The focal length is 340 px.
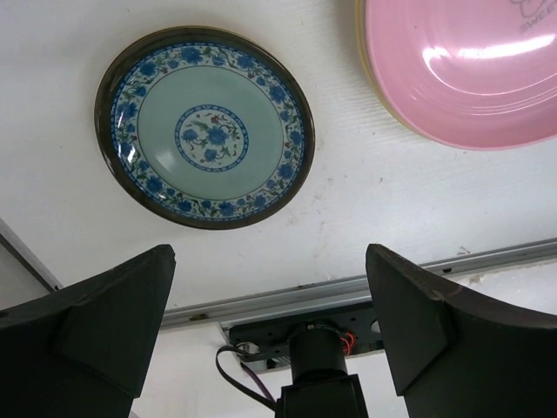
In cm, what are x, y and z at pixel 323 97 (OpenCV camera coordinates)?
(3.1, -8.4, 24.5)

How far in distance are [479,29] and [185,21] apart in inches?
7.27

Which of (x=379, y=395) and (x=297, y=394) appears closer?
(x=297, y=394)

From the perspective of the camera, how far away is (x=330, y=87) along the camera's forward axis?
0.790 feet

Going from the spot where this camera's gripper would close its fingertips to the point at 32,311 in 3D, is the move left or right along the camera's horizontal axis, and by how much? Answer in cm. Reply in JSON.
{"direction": "left", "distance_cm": 5.1}

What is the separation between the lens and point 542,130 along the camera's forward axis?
0.234 metres

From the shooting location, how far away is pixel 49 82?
0.747 feet

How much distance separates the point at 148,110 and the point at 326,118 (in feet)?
0.419

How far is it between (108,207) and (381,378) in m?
0.445

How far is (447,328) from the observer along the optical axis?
0.247 feet

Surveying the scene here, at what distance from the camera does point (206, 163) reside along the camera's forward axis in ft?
0.858

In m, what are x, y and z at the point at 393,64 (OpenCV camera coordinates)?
(0.072, -0.096, 0.217)

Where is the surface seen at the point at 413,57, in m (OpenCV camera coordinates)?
(0.085, -0.101, 0.217)

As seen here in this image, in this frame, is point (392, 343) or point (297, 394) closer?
point (392, 343)

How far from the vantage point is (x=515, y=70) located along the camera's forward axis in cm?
22.9

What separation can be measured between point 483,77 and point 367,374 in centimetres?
41.8

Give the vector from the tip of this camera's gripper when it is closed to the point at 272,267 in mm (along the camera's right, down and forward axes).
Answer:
(-2, 39, 199)

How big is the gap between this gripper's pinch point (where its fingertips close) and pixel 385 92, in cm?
12.8

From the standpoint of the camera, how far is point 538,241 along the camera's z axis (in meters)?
0.350

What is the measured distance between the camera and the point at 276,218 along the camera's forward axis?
0.310m

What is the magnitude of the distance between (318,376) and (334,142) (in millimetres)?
238

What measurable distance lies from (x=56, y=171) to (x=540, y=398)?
31.4cm

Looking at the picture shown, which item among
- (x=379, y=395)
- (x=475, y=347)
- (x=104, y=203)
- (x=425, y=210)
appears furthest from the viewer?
(x=379, y=395)

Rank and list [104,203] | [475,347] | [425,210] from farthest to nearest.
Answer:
1. [425,210]
2. [104,203]
3. [475,347]

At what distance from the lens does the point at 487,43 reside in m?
0.218

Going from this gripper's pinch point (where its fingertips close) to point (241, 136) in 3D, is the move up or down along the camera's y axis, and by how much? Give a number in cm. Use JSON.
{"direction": "up", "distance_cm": 7.3}
